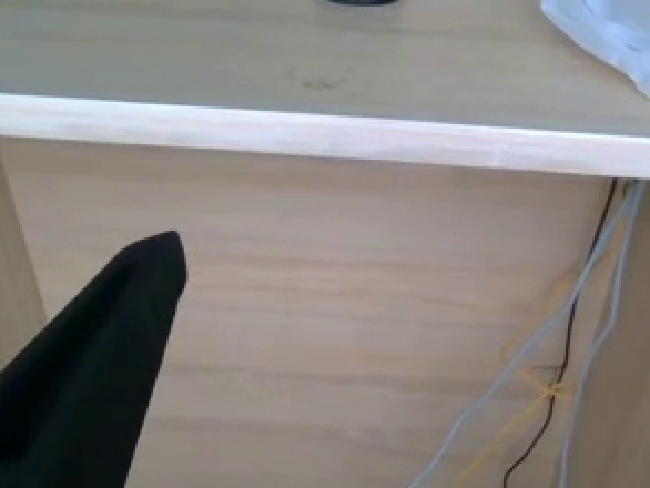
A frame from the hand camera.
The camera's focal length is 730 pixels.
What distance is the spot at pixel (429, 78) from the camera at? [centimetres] 32.8
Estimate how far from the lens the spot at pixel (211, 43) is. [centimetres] 36.0
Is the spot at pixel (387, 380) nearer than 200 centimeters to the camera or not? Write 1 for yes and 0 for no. 1
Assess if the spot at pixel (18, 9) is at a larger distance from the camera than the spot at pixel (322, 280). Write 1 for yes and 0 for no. 0
